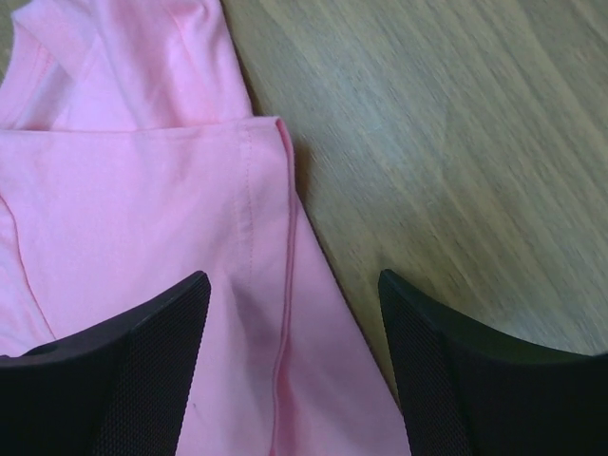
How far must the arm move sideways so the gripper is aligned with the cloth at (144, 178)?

left by 7.0 cm

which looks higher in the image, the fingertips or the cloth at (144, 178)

the cloth at (144, 178)

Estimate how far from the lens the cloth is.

17.5 cm

